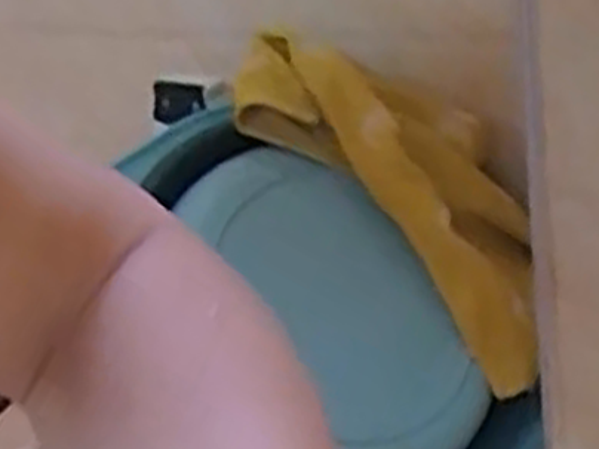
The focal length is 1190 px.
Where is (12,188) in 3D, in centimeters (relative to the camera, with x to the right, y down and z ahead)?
(-6.8, -0.9, 29.2)

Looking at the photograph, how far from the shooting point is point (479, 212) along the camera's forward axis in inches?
36.81

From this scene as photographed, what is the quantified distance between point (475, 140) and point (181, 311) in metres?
0.677

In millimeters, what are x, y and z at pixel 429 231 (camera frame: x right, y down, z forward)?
(97, 6, 881)

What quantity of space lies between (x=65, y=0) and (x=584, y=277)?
52.8 cm

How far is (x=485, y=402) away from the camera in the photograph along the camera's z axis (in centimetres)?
90.2

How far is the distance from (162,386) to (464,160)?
680 millimetres

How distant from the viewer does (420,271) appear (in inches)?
35.17

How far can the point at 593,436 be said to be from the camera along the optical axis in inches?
33.03

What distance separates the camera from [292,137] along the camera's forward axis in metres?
0.896

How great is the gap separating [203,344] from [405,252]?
601 mm

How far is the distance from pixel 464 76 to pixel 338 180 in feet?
0.450

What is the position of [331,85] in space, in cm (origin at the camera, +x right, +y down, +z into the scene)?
(2.4, -10.5, 89.2)

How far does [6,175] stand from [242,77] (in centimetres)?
61.4

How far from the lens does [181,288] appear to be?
1.035 feet

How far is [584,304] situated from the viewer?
0.773m

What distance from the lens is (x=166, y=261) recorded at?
322mm

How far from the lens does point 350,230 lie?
903 mm
